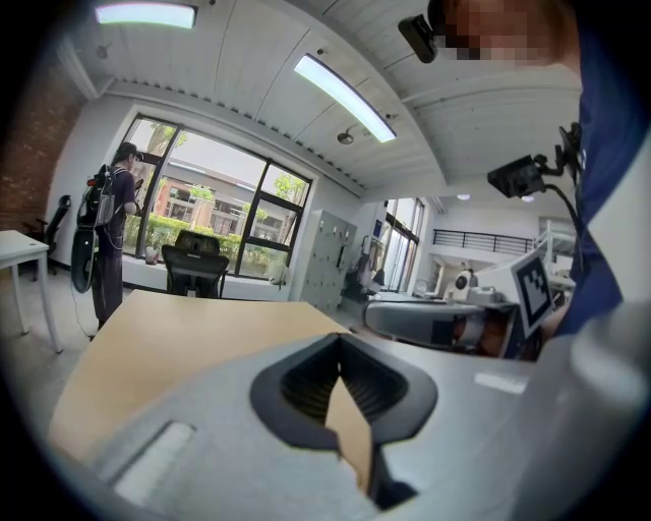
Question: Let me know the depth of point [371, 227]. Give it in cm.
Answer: 386.1 cm

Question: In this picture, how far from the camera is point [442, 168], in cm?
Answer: 171.5 cm

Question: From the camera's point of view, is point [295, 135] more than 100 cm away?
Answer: yes

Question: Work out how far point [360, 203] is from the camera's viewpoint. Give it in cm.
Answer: 349.6 cm

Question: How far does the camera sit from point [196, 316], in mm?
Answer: 464 mm

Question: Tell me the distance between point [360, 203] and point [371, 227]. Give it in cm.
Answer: 72.8 cm

